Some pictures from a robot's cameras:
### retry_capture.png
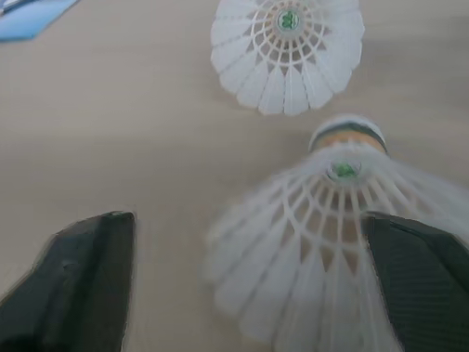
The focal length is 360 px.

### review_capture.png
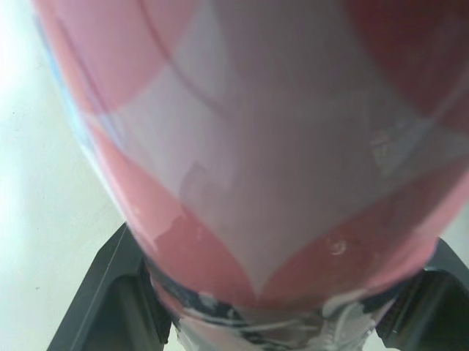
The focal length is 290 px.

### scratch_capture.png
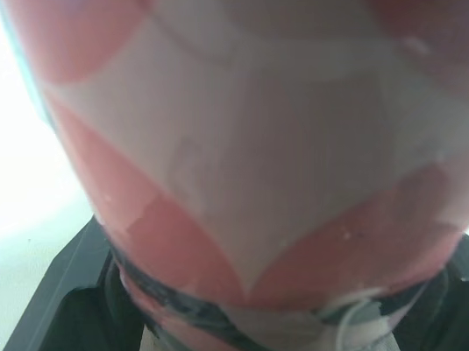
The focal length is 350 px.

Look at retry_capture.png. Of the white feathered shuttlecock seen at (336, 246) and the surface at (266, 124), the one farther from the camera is the surface at (266, 124).
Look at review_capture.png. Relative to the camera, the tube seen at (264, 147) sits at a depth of 55 millimetres.
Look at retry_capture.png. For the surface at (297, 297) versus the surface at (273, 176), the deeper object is the surface at (273, 176).
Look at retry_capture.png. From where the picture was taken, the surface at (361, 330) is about 94 millimetres away.
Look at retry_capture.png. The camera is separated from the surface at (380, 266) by 95 millimetres.
